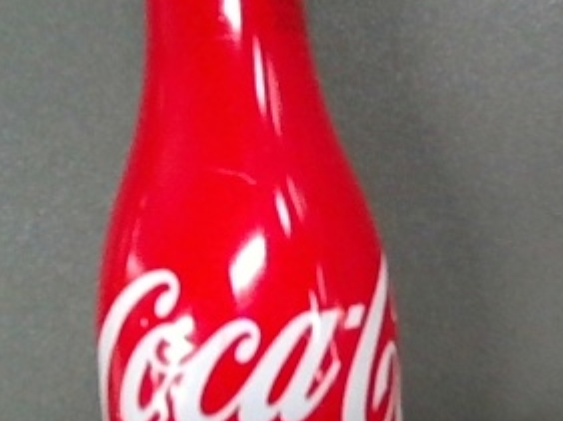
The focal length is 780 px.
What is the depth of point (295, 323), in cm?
11.5
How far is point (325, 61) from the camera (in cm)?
16.1
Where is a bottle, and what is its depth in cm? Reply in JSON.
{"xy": [249, 347], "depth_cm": 11.3}
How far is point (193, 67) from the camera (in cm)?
12.1
